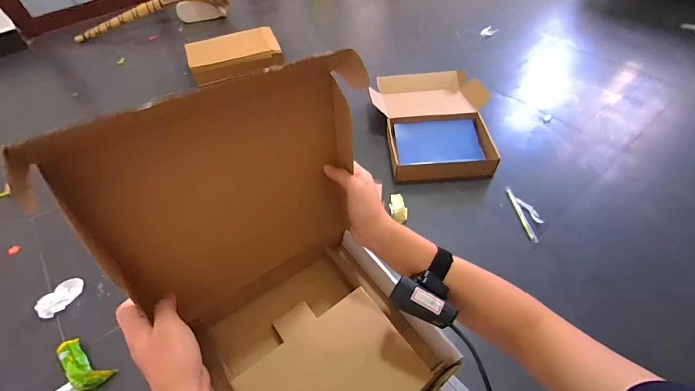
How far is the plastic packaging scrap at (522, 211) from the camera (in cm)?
110.3
